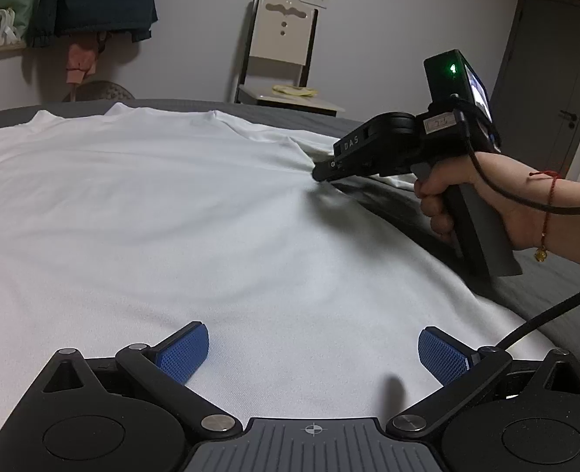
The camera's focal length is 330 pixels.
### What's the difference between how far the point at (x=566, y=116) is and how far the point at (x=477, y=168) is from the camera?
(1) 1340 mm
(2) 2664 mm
(1) 1340 mm

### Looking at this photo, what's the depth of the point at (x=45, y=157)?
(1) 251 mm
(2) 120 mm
(1) 251 mm

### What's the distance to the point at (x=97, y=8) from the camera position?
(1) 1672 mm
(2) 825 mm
(2) 825 mm

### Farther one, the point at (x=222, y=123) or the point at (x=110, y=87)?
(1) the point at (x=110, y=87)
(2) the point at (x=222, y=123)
(1) the point at (x=110, y=87)

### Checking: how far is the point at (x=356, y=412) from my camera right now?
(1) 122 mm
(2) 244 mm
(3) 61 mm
(1) 122 mm

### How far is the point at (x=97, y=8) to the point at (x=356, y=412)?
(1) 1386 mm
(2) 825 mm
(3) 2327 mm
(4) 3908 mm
(1) 1386 mm

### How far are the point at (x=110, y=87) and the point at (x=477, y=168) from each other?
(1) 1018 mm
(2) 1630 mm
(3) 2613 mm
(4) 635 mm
(2) 1630 mm

